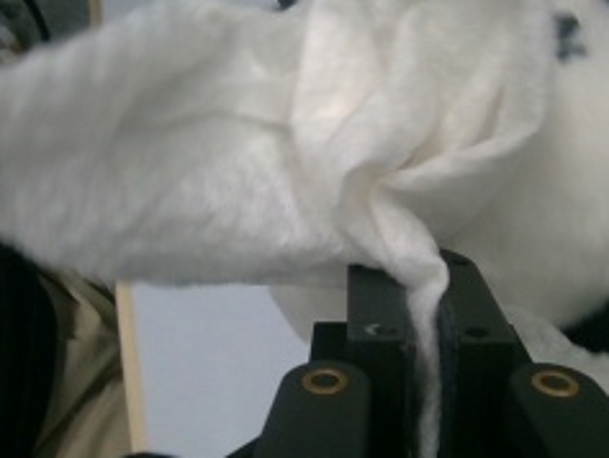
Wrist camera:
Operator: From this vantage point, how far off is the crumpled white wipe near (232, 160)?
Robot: 0.102 meters.
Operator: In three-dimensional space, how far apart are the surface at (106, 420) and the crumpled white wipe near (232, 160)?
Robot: 0.299 meters.
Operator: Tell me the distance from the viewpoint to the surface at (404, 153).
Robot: 0.093 meters.
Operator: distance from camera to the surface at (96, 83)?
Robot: 0.093 meters.
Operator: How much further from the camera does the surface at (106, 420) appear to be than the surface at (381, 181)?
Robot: 0.256 meters.
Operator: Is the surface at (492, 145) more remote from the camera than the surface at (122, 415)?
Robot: No.
